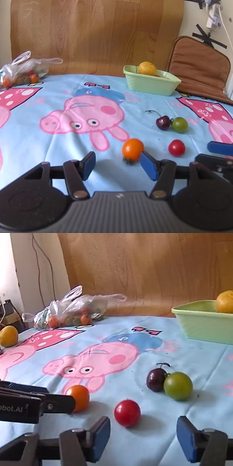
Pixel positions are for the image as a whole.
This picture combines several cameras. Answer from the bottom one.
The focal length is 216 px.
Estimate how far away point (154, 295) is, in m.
0.62
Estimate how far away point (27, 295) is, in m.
0.80
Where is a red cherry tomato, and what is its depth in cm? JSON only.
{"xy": [127, 413], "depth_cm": 19.4}
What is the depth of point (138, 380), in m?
0.27
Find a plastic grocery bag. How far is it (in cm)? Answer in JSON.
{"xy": [76, 306], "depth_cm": 60.3}
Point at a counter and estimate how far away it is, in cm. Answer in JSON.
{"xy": [220, 370], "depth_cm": 26.7}
